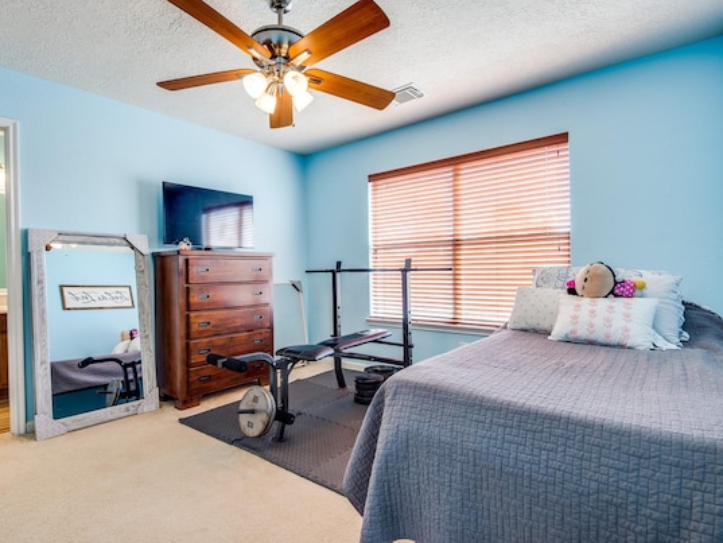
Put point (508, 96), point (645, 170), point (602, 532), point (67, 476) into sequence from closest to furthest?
point (602, 532), point (67, 476), point (645, 170), point (508, 96)

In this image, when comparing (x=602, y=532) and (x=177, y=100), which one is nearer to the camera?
(x=602, y=532)

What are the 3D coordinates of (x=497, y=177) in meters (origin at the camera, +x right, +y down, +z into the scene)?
(1.14, -0.79, 3.43)

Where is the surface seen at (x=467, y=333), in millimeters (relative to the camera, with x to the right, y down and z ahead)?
(923, 544, 3551)

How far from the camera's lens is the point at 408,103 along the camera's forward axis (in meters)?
3.33

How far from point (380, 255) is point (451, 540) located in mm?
3159

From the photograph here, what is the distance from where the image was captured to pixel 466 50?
2.55 meters

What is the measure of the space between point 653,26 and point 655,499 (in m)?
2.64

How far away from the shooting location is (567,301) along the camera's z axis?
7.63 feet

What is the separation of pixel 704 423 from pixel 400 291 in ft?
10.2

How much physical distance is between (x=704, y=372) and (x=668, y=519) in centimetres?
82

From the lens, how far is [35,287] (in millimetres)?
2574

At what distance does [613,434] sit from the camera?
38.8 inches

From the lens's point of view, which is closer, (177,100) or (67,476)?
(67,476)

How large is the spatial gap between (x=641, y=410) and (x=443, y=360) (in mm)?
663

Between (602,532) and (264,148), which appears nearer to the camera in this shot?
(602,532)

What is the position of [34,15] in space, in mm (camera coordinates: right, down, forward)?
(-1736, -1356, 2016)

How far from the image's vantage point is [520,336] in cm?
232

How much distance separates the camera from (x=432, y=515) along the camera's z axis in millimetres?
1212

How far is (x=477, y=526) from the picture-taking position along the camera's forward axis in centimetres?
114

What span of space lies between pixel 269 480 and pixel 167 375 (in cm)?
163

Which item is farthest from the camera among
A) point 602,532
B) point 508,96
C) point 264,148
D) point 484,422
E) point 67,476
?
point 264,148

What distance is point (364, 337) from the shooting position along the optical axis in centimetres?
314
